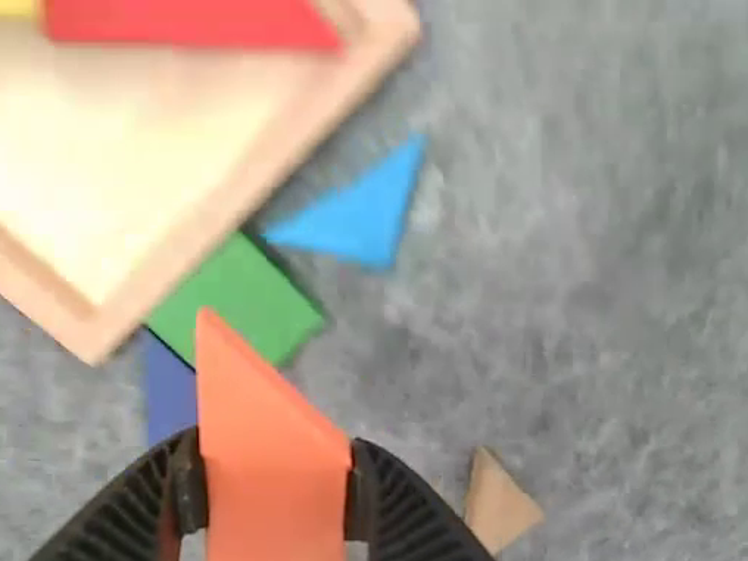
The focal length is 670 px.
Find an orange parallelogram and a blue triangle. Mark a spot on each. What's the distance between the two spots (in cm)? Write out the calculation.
Orange parallelogram: pixel (268, 501), depth ≈ 12.6 cm
Blue triangle: pixel (364, 218), depth ≈ 18.1 cm
Gap across the image ≈ 6.8 cm
Depth gap = 18.1 − 12.6 = 5.5 cm
Distance = √(gap across the image² + depth gap²) = √(6.8² + 5.5²) = 8.7 cm
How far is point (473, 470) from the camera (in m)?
0.219
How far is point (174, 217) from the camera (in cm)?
18.0
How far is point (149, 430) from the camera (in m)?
0.198
